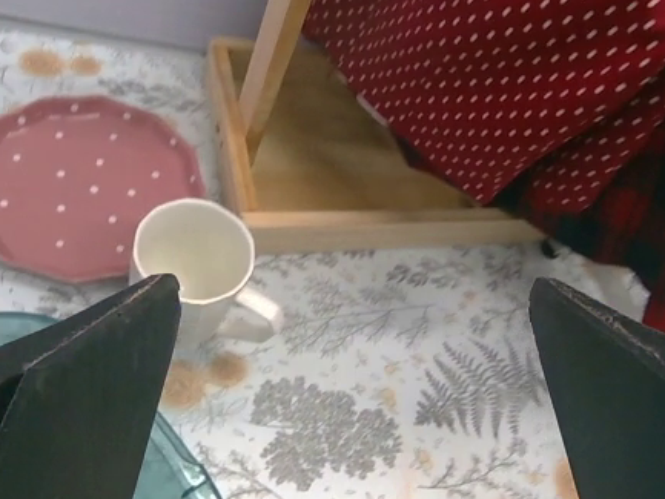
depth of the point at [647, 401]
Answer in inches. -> Roughly 3.5in from the viewpoint.
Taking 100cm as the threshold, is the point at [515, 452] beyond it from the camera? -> No.
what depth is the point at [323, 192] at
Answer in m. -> The depth is 0.624m.
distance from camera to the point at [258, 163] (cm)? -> The camera is 61.6cm from the point at [258, 163].
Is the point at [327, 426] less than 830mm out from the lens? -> Yes.
